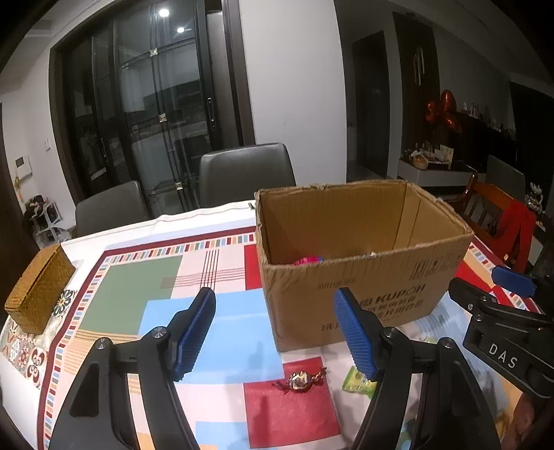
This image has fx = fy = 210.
Which of these is closer to the viewer: point (221,98) or point (250,311)? Answer: Point (250,311)
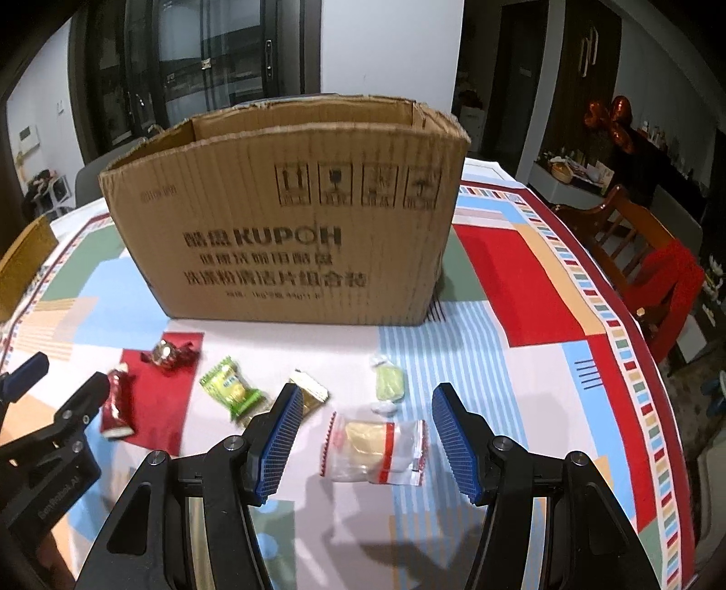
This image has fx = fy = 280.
Which of these is closer to the viewer: point (348,155) or point (528,418)? Answer: Point (348,155)
